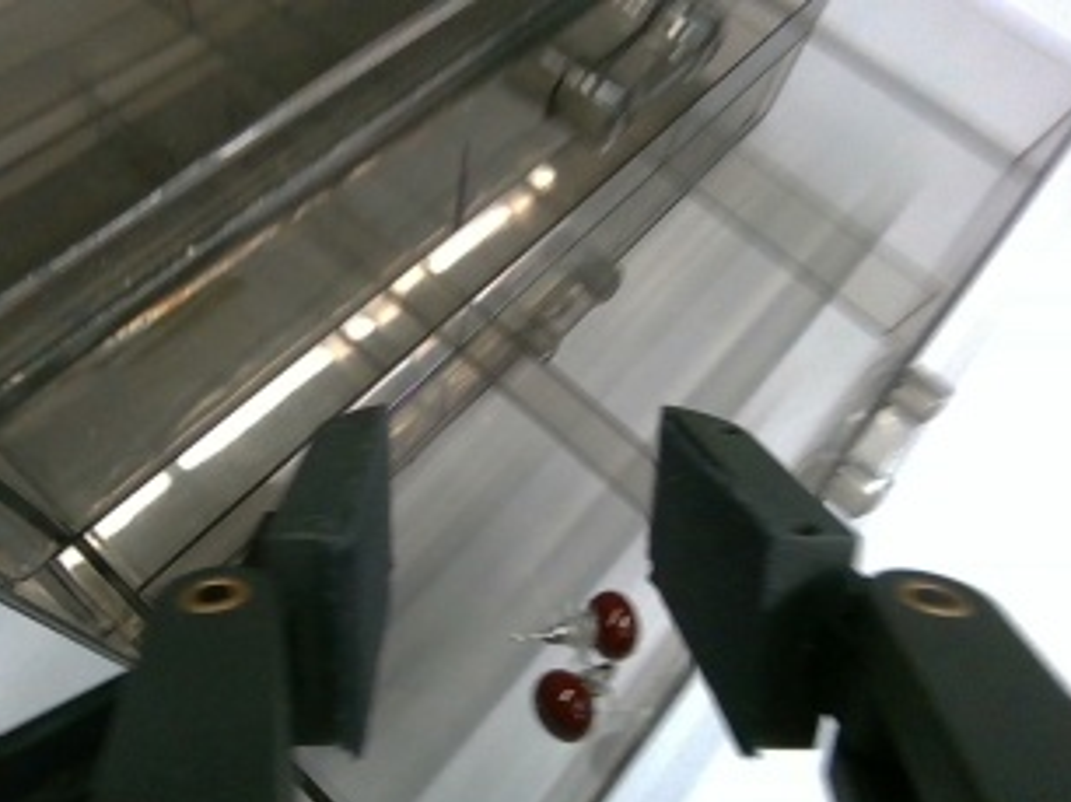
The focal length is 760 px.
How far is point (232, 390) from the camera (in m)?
0.103
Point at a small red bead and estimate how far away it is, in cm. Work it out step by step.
Position in the image: (565, 695)
Opposite edges: (565, 674), (565, 740)
Size in pixels = 740 - 674 = 66 px
True size ≈ 1.0 cm
Depth = focal length × true size / size in pixels = 760 × 1.0 / 66 = 11.5 cm
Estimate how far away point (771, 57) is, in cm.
19.7
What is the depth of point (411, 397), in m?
0.186
